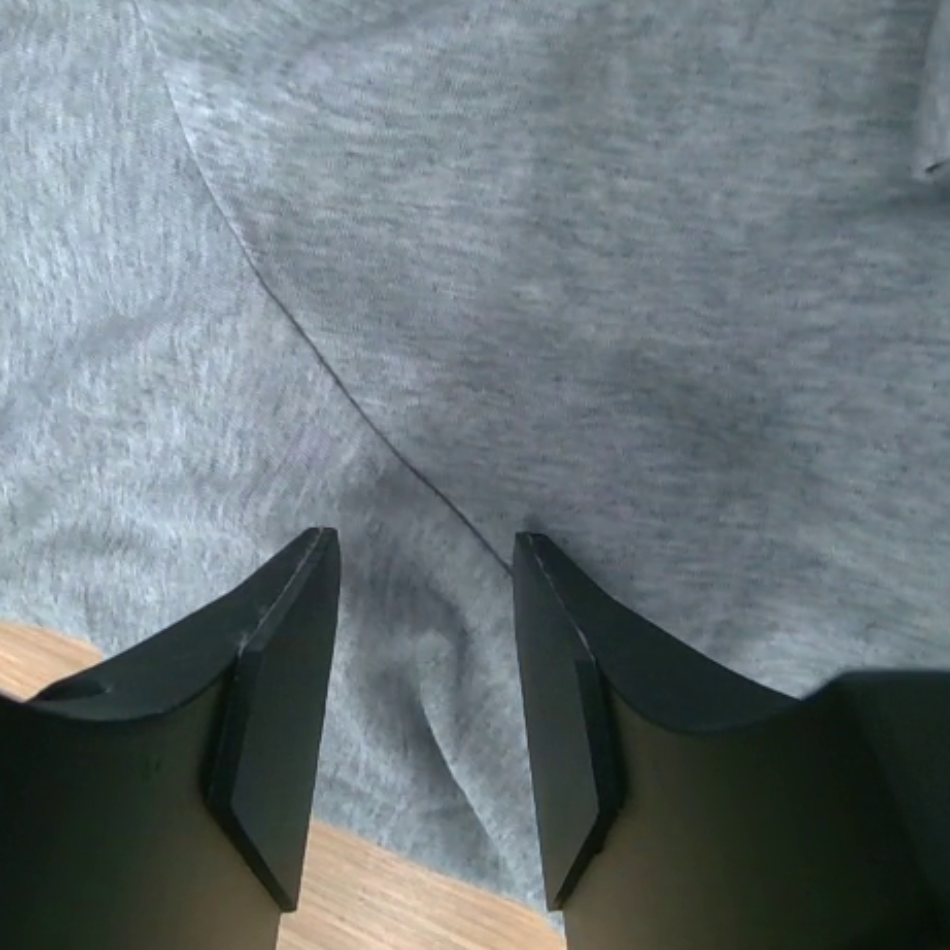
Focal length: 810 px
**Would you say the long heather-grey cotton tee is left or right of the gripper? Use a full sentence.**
The lateral correction needed for the long heather-grey cotton tee is to the right.

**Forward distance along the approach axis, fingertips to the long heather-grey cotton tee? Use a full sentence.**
Depth-wise, along the approach, the long heather-grey cotton tee lies in front of the fingers by 2.3 cm.

